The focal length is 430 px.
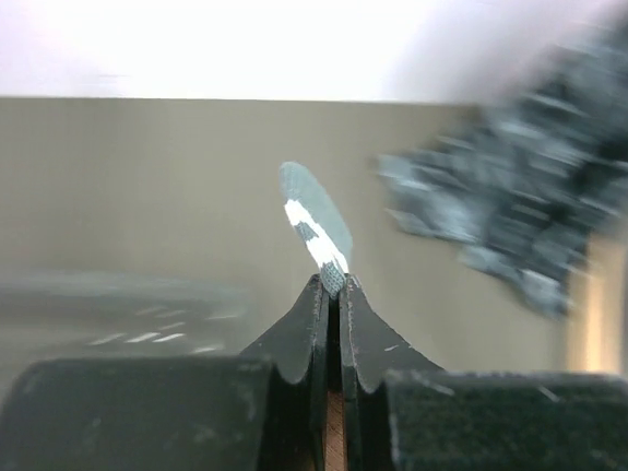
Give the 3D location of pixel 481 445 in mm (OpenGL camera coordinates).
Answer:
(12, -15, -30)

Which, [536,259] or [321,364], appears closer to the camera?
[321,364]

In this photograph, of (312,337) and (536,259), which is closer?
(312,337)

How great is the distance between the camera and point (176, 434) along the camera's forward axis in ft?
0.104

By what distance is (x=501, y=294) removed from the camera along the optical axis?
0.538 metres

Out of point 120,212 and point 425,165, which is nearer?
point 120,212

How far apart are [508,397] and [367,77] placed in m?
0.596

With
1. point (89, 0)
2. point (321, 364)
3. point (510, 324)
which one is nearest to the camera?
point (321, 364)

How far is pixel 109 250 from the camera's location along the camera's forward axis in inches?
18.29

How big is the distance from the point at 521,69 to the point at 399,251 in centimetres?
33.9

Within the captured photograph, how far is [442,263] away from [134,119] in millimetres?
429

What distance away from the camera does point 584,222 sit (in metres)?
0.512

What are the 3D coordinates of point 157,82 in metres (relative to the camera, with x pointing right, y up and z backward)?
(-0.192, 0.189, -0.530)

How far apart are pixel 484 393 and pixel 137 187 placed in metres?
0.522

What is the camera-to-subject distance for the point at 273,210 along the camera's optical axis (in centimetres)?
52.5

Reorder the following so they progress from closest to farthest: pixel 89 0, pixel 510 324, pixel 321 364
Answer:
pixel 321 364 → pixel 89 0 → pixel 510 324

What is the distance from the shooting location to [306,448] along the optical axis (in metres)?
0.062

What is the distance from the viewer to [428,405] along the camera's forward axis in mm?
32

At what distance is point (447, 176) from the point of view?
1.934ft

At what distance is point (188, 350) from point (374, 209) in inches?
11.04

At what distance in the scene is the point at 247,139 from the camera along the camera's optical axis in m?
0.560

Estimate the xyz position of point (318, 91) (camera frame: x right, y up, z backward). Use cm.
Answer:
(0.6, 20.0, -59.0)

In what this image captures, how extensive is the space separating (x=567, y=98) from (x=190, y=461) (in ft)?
1.784
